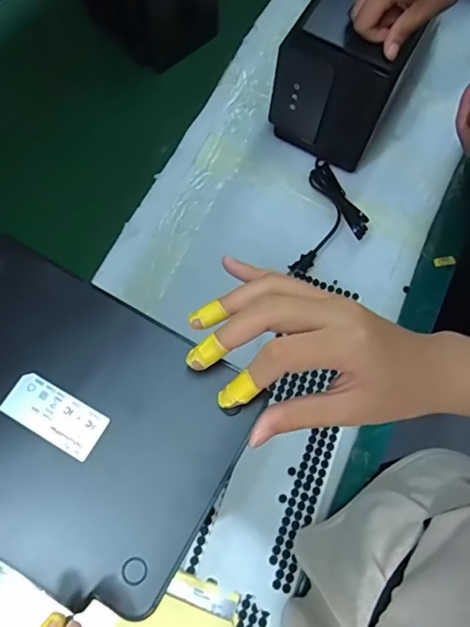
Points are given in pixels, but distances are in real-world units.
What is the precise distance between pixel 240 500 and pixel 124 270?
1.067ft

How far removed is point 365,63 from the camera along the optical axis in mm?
559

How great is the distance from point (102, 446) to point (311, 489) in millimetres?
387

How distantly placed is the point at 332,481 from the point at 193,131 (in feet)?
1.692

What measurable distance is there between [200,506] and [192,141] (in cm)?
58.4

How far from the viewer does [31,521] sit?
0.248 m

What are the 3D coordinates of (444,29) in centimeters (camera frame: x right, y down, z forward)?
(33.6, -45.6, 80.3)

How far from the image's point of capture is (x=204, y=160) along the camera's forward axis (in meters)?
0.718

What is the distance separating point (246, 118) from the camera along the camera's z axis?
0.747 metres

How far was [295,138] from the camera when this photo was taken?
71.6 cm

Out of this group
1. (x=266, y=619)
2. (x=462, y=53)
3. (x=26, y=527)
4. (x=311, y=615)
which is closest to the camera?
(x=26, y=527)

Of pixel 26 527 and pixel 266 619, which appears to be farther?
pixel 266 619

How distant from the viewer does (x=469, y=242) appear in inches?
25.20

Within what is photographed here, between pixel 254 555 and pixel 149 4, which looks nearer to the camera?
pixel 254 555

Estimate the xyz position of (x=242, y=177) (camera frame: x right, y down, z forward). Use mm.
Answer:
(10, -196, 719)

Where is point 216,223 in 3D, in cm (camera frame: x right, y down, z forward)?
(-2.6, -12.4, 69.0)

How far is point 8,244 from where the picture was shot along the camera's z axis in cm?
29.3

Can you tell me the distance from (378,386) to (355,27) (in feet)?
1.483

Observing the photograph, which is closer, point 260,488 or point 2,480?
point 2,480

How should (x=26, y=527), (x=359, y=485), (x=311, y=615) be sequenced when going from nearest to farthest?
(x=26, y=527) < (x=311, y=615) < (x=359, y=485)

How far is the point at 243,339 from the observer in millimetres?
257

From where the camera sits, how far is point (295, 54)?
59.1cm

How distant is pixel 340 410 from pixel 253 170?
52.5cm
